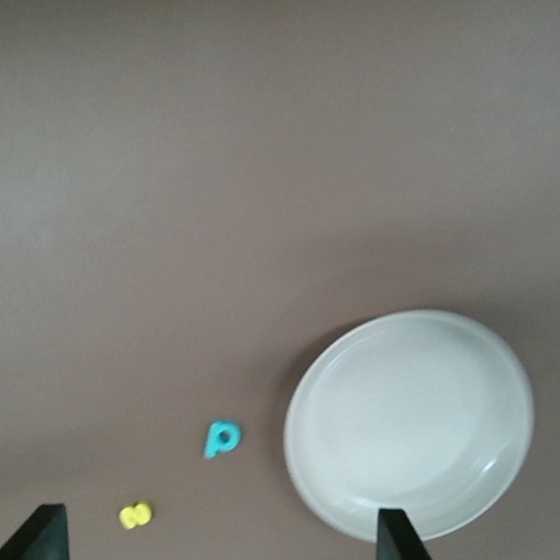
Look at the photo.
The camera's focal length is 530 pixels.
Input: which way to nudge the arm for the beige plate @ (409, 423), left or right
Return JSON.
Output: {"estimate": "right"}
